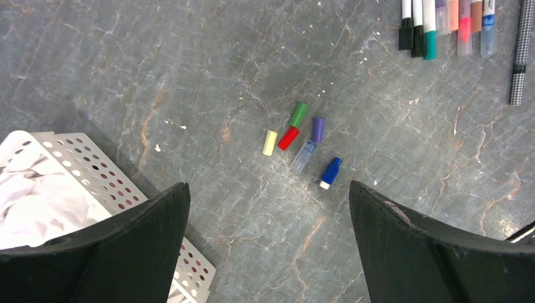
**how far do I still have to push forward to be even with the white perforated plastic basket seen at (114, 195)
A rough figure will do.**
Approx. 9 centimetres.

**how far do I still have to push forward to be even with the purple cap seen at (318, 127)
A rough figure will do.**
Approx. 15 centimetres.

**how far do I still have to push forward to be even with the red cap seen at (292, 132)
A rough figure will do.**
Approx. 15 centimetres.

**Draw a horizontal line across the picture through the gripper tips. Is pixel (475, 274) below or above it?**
Below.

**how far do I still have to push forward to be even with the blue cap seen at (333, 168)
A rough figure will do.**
Approx. 12 centimetres.

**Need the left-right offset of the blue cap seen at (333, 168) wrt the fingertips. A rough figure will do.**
Right: 8 centimetres.

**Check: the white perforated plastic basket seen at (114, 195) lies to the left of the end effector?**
Yep.

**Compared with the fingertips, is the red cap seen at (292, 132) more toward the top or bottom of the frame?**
Top.

